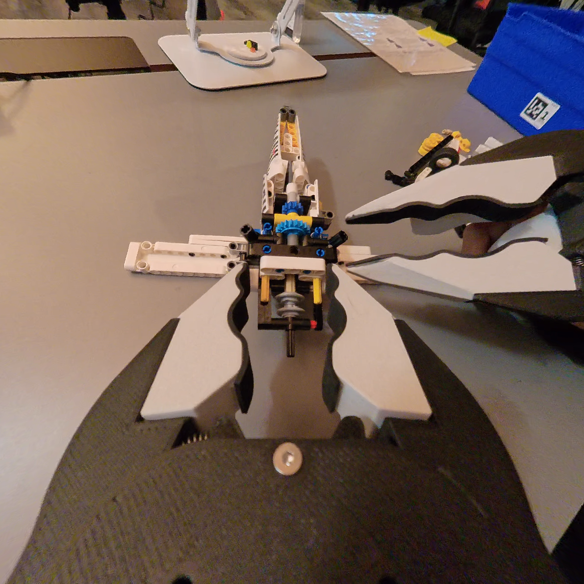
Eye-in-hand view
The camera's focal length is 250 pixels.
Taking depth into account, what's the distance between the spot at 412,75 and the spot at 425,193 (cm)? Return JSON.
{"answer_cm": 48.6}
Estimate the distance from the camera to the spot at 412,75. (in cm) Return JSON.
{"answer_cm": 44.6}
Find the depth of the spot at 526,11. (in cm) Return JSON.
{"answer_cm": 33.8}
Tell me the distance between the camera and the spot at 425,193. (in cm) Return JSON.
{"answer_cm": 13.2}
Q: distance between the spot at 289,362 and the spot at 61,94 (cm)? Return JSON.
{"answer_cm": 39.2}
